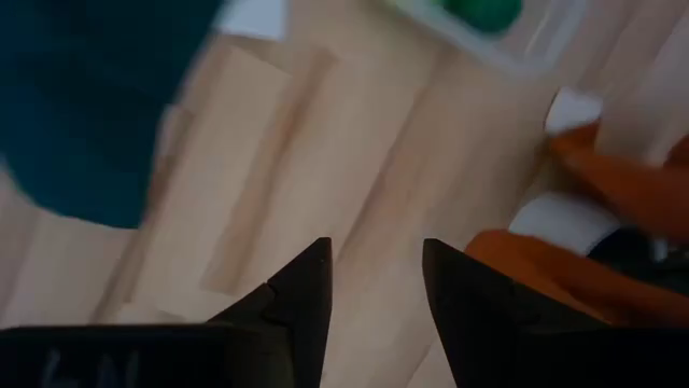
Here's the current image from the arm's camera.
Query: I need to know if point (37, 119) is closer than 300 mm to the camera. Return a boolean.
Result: True
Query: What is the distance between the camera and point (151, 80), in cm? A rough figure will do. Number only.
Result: 21
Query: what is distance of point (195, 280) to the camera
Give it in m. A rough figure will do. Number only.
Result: 0.27
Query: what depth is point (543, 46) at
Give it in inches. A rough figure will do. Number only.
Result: 8
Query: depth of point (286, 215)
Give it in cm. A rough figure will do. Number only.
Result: 27
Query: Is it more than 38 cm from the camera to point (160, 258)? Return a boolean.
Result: False
